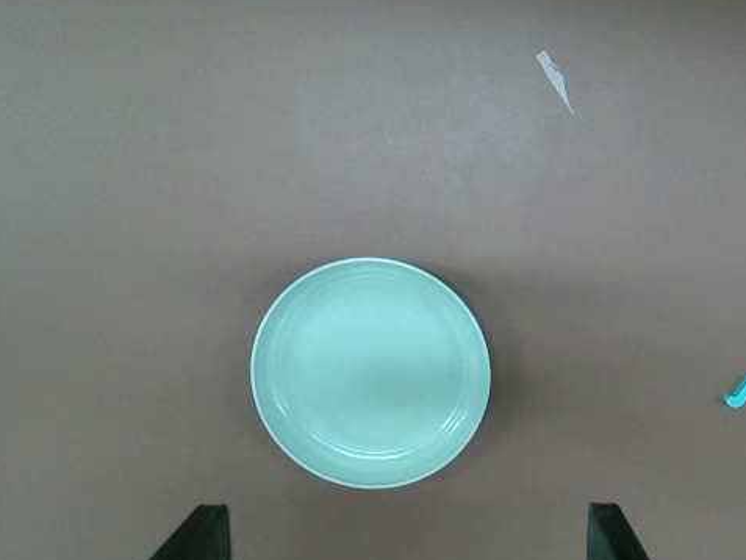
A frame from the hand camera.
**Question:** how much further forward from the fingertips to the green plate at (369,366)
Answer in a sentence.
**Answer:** The gripper's remaining advance to be level with the green plate is 35.3 cm.

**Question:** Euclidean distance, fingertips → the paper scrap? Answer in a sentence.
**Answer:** The straight-line distance between the gripper tips and the paper scrap is 41.3 cm.

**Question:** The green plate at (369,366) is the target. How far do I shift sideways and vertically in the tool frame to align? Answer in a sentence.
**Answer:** The gripper should go 5.8 cm to the left and 3.6 cm down.

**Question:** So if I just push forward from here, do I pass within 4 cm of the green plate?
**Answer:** Nope

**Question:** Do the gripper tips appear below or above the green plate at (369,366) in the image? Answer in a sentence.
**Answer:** In the image, the gripper tips are below the green plate at (369,366).

